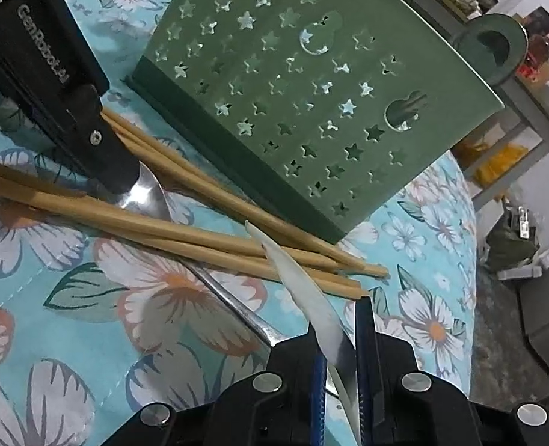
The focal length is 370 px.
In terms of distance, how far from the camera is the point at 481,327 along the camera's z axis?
1368mm

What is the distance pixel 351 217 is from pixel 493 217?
163.9 cm

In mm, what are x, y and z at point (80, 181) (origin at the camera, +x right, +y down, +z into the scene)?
(-92, -19, 156)

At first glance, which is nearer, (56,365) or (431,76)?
(56,365)

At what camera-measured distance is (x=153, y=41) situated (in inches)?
8.20

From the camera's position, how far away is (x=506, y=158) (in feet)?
4.983

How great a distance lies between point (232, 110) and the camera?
8.33 inches

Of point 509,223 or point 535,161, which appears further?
point 509,223

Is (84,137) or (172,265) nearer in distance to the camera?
(84,137)

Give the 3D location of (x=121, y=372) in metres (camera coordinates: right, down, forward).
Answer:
(-0.058, 0.053, 0.120)

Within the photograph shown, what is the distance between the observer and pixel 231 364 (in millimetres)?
146

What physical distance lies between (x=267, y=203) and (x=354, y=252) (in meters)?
0.071

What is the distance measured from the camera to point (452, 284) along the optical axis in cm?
28.8

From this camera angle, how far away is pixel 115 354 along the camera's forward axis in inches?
4.81

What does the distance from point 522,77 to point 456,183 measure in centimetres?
40.7

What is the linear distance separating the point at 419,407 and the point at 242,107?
18.4 centimetres

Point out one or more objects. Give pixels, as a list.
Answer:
- white spoon [322,325]

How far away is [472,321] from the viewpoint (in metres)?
0.288
